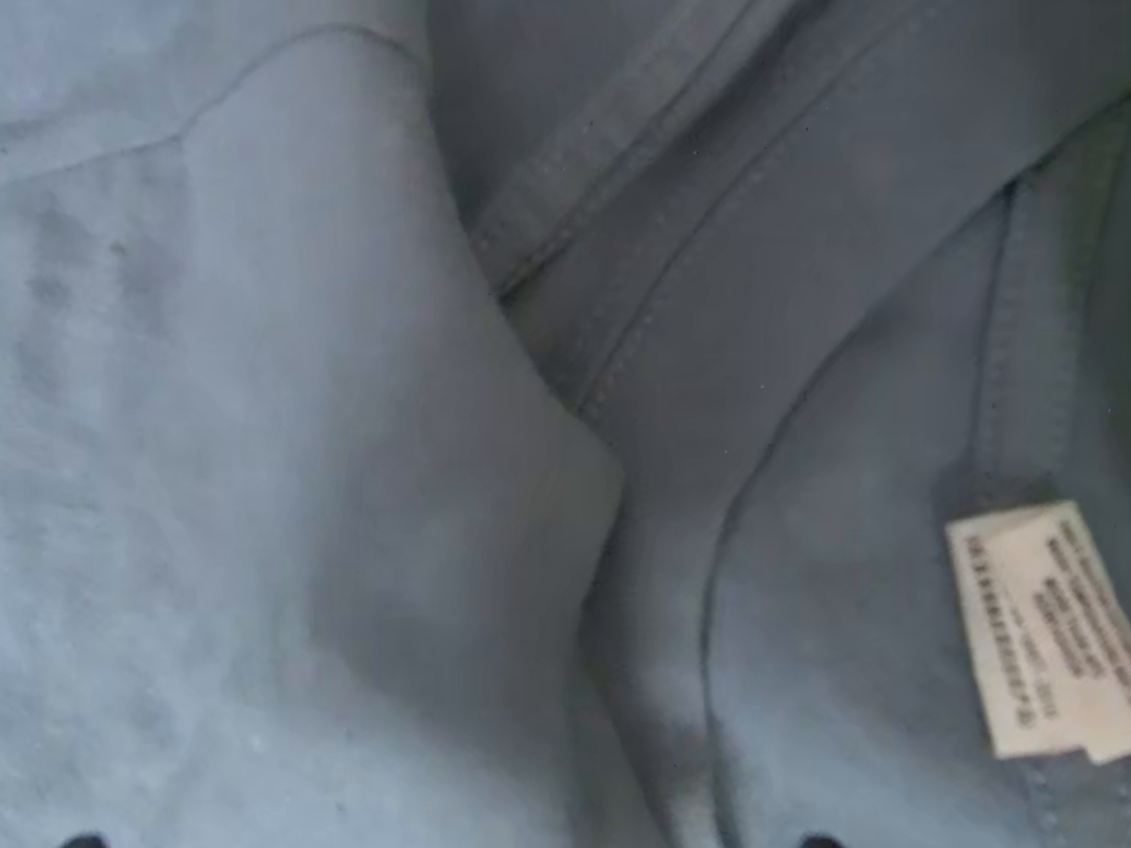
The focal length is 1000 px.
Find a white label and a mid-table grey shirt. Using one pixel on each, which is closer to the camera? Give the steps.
White label: pixel (1052, 634), depth ≈ 12.5 cm
Mid-table grey shirt: pixel (207, 303), depth ≈ 14.7 cm
Depths: 12.5 < 14.7
Closer: white label
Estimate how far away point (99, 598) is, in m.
0.154
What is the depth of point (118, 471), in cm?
15.4
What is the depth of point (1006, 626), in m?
0.126
